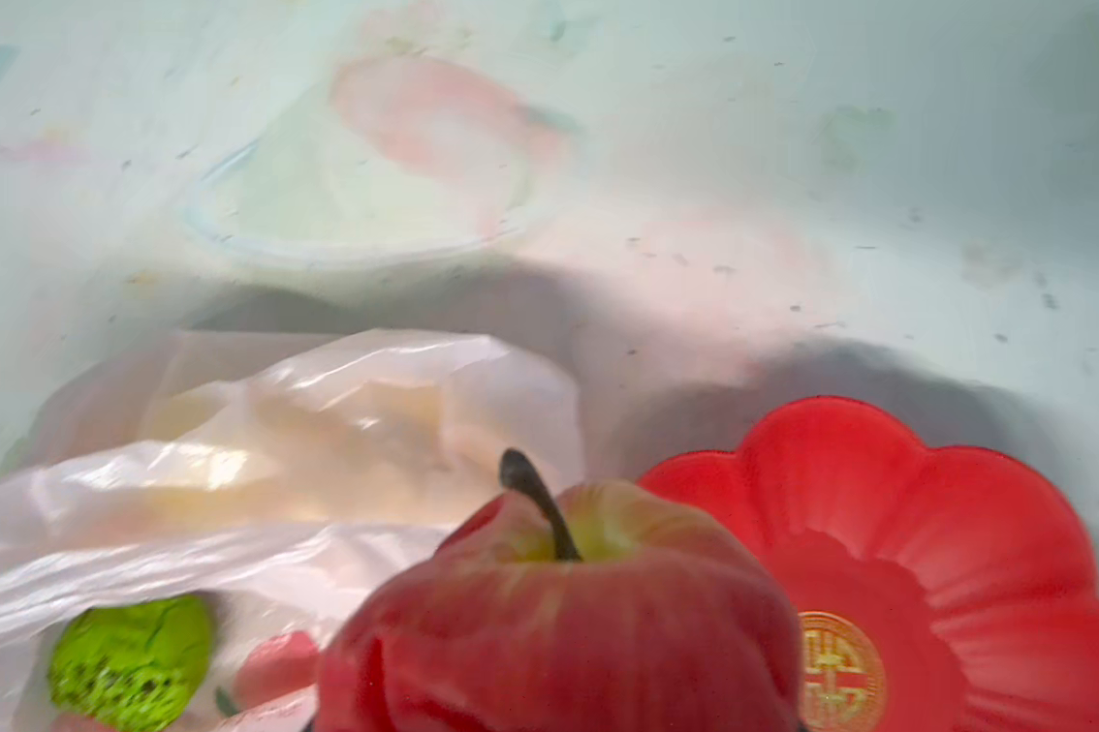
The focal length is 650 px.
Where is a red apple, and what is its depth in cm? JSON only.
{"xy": [555, 727], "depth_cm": 6.4}
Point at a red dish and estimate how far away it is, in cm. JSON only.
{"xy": [988, 703], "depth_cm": 31.9}
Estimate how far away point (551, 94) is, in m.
0.426
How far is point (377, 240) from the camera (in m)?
0.420
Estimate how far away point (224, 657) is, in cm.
37.7
